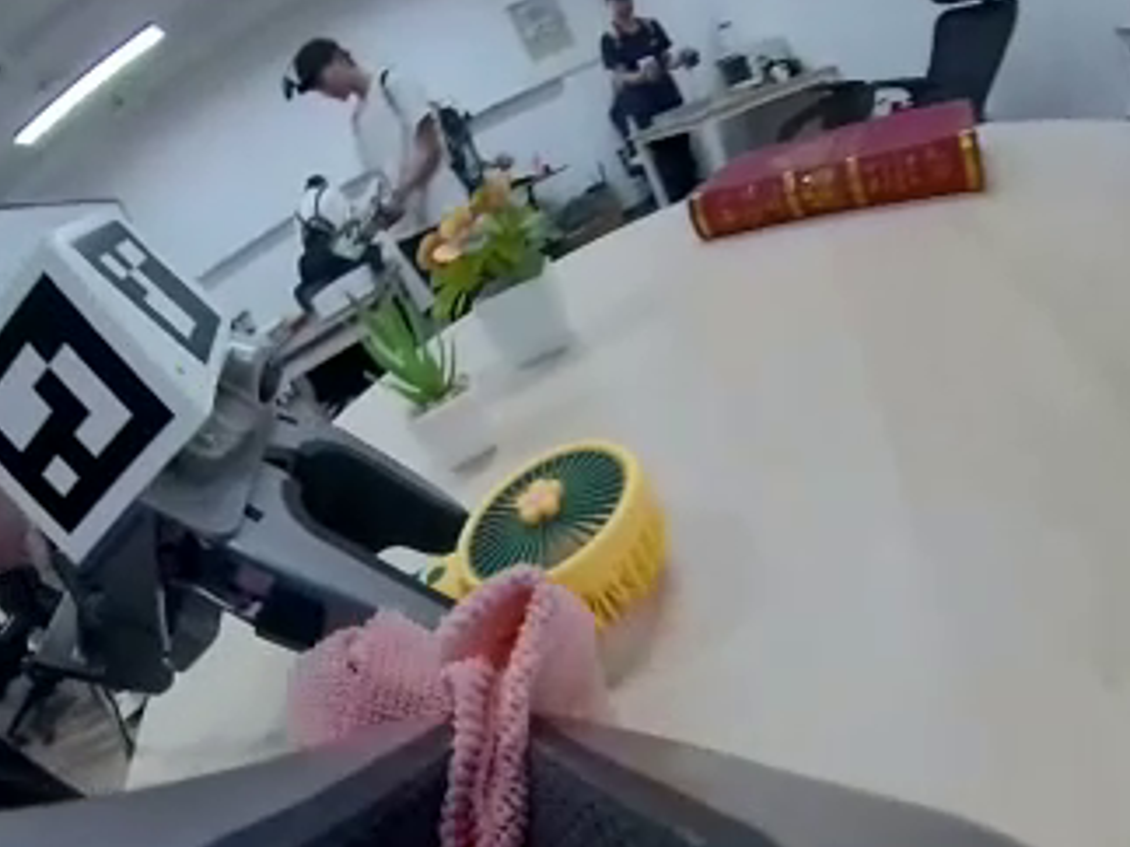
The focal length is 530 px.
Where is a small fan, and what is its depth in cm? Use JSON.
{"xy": [578, 516], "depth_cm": 18.9}
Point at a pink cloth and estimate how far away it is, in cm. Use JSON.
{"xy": [509, 652], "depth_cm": 10.2}
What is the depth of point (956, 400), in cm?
18.0
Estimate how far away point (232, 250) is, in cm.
417.7
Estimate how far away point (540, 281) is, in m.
0.407
